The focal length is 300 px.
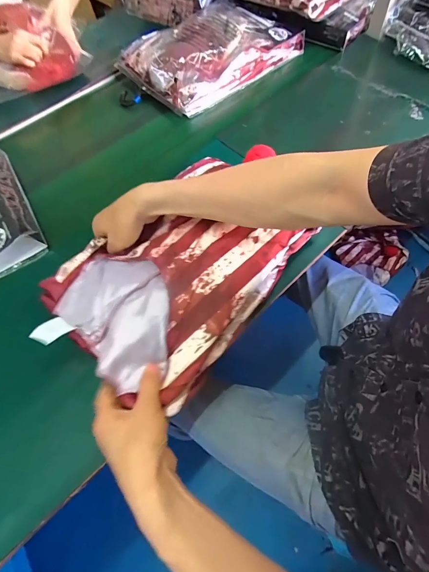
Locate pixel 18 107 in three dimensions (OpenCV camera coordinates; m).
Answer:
(-0.519, -0.480, 0.798)

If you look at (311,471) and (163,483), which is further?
(311,471)

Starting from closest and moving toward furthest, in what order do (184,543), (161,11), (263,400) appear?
(184,543), (263,400), (161,11)

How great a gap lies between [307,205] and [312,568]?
106.3 centimetres

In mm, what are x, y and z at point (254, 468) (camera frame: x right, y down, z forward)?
(70, 303, 528)

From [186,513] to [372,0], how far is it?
1.198 meters

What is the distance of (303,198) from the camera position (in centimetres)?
31.8

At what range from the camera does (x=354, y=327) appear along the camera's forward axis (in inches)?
22.37

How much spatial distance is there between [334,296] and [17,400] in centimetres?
60.7

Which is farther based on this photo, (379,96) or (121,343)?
(379,96)

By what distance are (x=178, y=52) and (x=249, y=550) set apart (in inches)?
36.28

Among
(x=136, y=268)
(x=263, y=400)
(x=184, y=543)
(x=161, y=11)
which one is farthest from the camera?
(x=161, y=11)

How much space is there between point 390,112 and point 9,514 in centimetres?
92.2

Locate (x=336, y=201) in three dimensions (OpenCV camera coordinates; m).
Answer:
(0.130, -0.091, 0.303)

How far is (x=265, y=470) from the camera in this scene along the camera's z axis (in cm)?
51.7

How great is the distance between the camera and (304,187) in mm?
314

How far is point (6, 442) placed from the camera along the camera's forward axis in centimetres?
46.9

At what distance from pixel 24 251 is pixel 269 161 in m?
0.443

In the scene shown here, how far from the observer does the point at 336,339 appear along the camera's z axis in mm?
611

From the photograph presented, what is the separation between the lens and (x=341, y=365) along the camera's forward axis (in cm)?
47.1

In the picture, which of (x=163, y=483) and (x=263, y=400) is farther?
(x=263, y=400)

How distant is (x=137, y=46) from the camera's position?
2.454 feet

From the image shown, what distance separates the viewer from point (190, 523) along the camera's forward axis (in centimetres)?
29.2
